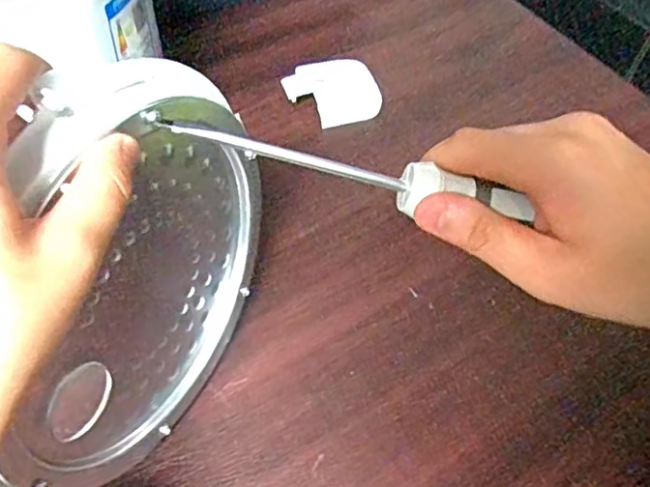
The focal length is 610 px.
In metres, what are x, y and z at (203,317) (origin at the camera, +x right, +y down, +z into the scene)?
(-0.069, 0.042, 0.345)

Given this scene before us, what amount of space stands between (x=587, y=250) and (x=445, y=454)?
18.0 centimetres

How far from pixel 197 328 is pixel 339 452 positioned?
0.109 meters

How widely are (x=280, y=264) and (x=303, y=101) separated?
0.538ft

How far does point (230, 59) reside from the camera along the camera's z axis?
0.590 meters

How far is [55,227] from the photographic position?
179 millimetres

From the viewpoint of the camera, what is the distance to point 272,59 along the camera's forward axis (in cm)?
58.0

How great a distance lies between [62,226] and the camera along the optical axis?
0.591 ft

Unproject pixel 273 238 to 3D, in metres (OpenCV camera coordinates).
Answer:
(-0.038, -0.004, 0.442)

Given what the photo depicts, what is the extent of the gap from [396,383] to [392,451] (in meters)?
0.043

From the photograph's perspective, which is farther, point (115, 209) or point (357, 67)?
point (357, 67)

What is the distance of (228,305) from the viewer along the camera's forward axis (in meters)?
0.360

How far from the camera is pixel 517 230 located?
0.229 m

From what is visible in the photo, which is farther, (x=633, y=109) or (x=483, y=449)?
(x=633, y=109)

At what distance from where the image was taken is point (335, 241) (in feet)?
1.446

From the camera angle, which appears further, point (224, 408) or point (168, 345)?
point (224, 408)

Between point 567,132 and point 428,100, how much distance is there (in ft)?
1.148

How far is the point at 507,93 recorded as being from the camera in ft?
1.833

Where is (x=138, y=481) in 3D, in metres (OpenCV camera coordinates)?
(-0.102, 0.131, 0.335)

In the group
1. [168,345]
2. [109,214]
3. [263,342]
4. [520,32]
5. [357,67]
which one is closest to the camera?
[109,214]

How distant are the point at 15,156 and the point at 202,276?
0.458 ft

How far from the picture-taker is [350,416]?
0.366 m

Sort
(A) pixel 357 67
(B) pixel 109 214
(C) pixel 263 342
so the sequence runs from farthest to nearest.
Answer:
1. (A) pixel 357 67
2. (C) pixel 263 342
3. (B) pixel 109 214
